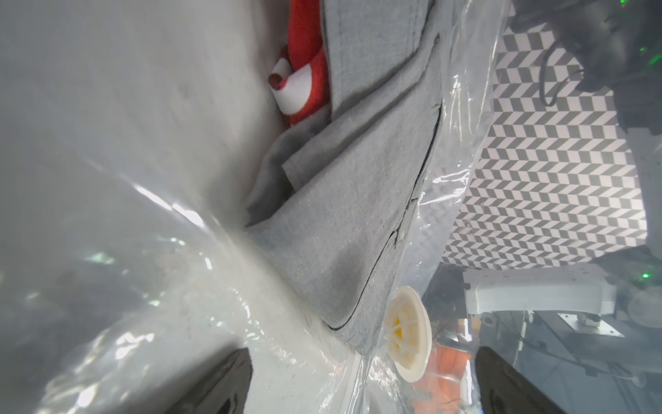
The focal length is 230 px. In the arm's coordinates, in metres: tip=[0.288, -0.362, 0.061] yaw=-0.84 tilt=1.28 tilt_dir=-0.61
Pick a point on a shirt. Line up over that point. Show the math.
Shirt: at (351, 215)
Going straight down, the gripper lands at: (270, 324)
Gap right in the picture ≈ 0.022 m
Gap up in the picture ≈ 0.045 m
Picture right, in the arm's axes = (cos(yaw), sin(yaw)) = (cos(-0.84), sin(-0.84)) = (0.667, -0.745)
Picture up, in the arm's axes = (-sin(yaw), cos(yaw)) = (0.745, 0.667)
Move = gap right × picture right + gap up × picture up = 0.022 × (0.667, -0.745) + 0.045 × (0.745, 0.667) = (0.048, 0.014) m
New position = tip + move = (0.288, -0.362) + (0.048, 0.014) = (0.336, -0.348) m
Distance to move = √(0.048² + 0.014²) = 0.050 m
Lined up before the move (within 0.02 m)? 0.050 ≥ 0.02, so no
